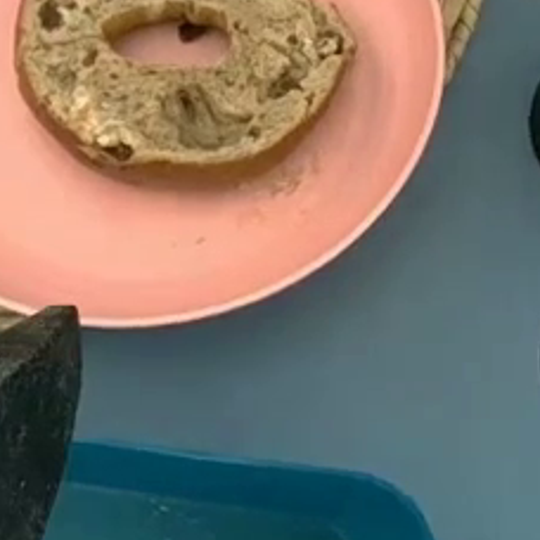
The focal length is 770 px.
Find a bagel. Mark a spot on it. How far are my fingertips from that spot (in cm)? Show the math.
Where the fingertips would meet: at (330, 342), depth: about 11.0 cm
Bagel: at (145, 117), depth: about 24.2 cm
Forward = object depth - fingertip depth = 24.2 - 11.0 = 13.2 cm
Right of the fingertips: about -4.6 cm
Down from the fingertips: about -4.8 cm
Straight-line distance = sqrt(forward^2 + right^2 + down^2) = sqrt(13.2^2 + (-4.6)^2 + (-4.8)^2) = 14.8 cm
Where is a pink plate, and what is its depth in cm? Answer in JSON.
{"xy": [46, 235], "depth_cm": 25.2}
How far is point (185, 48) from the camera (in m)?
0.279
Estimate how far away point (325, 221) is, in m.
0.239
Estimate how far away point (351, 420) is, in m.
0.244
